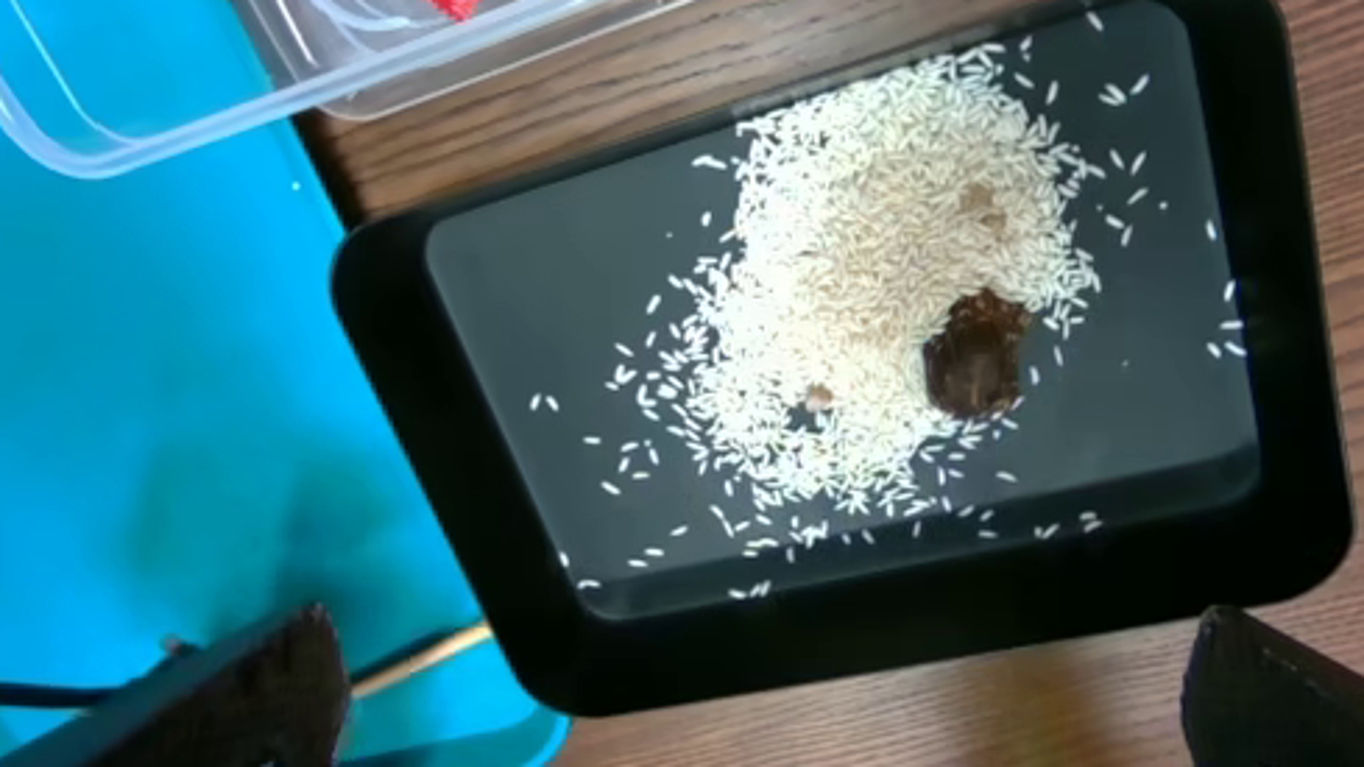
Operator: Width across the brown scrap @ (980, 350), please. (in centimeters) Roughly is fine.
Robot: Around 3 cm, I'd say.
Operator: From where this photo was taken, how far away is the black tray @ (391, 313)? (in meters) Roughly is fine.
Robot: The black tray @ (391, 313) sits about 0.30 m away.
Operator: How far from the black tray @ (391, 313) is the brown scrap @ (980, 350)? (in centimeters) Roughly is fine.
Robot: Straight line: 19 cm.
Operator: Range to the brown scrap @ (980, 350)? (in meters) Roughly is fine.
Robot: The depth is 0.28 m.
